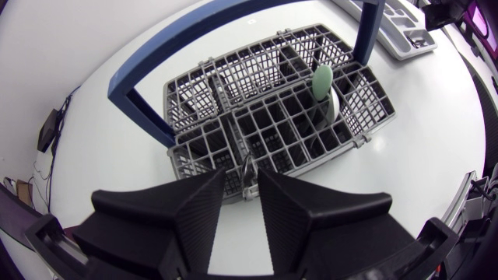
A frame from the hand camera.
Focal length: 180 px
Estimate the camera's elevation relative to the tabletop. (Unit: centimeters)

The camera is at 25.7 centimetres.

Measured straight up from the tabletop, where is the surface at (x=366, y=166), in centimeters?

Its height is 0.0 centimetres.

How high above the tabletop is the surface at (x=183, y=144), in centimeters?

It's 12.5 centimetres up.

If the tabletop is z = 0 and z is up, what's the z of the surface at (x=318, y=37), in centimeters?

Its height is 11.7 centimetres.

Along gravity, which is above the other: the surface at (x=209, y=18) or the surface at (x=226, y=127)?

The surface at (x=209, y=18) is higher.

